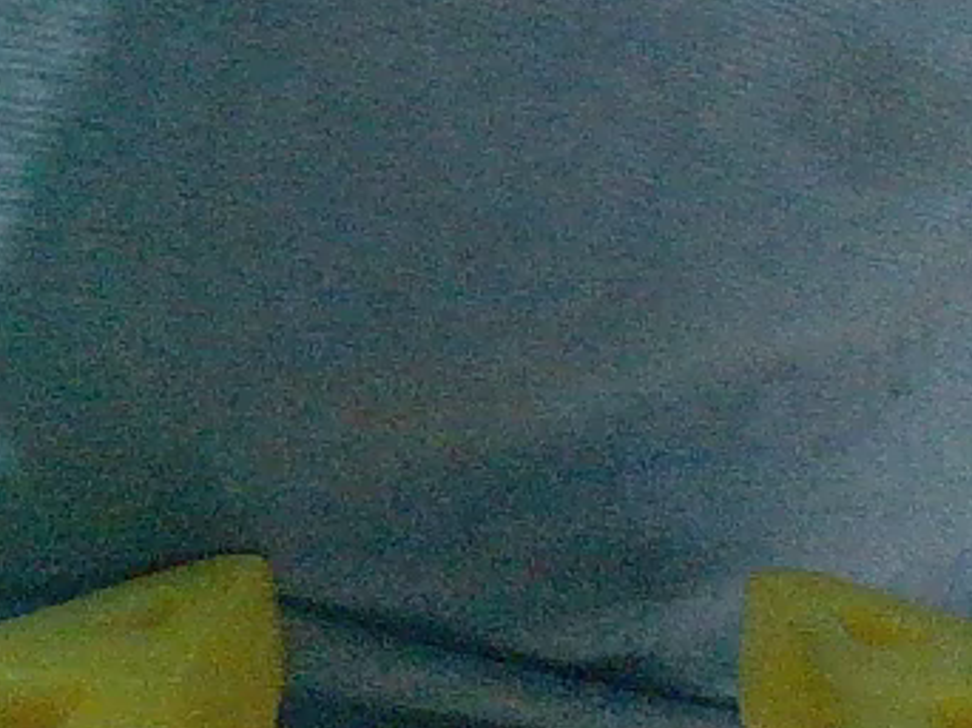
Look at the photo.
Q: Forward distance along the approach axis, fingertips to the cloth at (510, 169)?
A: 1.8 cm
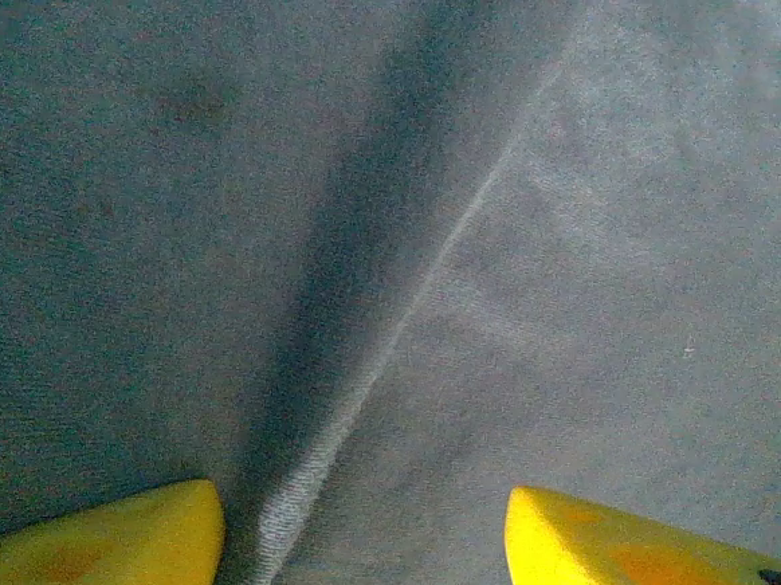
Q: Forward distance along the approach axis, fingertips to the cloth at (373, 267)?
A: 2.4 cm
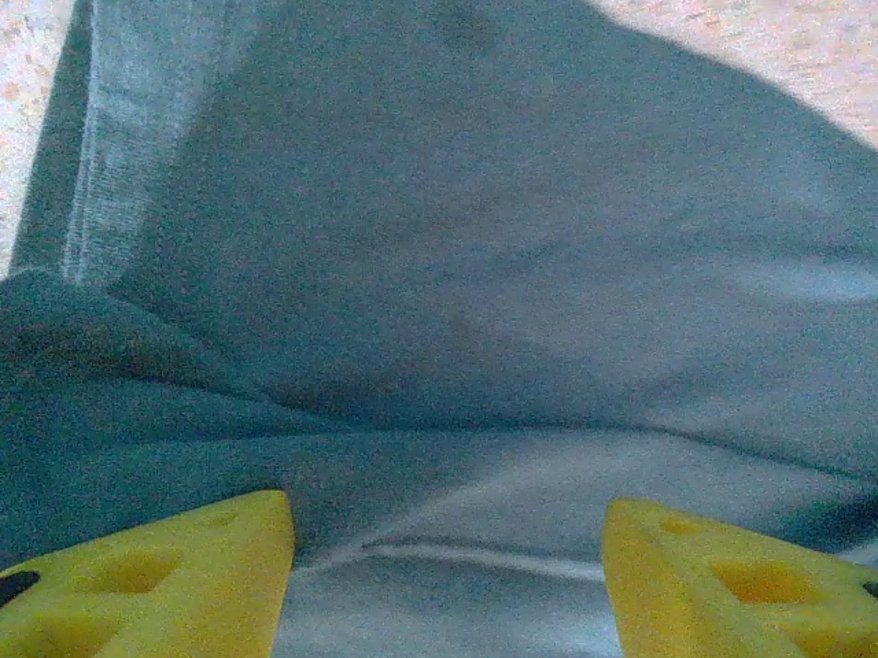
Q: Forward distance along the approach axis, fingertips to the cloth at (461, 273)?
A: 7.5 cm
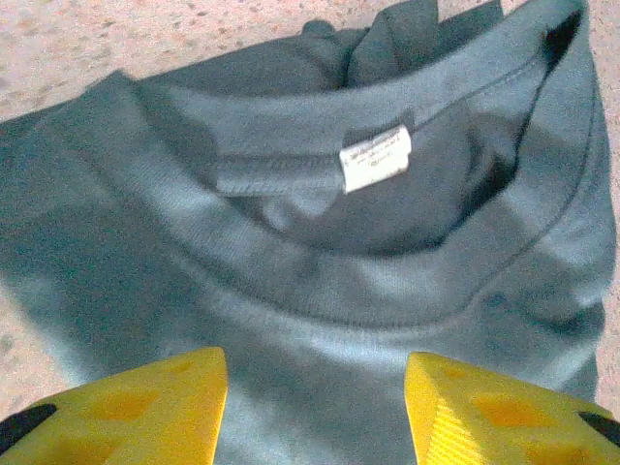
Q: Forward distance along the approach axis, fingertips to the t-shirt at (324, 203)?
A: 6.0 cm
